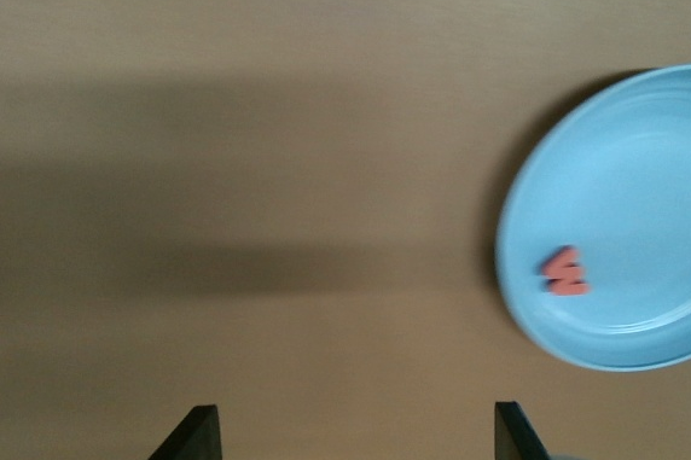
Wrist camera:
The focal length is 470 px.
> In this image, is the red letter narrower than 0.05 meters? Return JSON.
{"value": true}
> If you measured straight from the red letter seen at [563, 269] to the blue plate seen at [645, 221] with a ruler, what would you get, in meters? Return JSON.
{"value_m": 0.060}
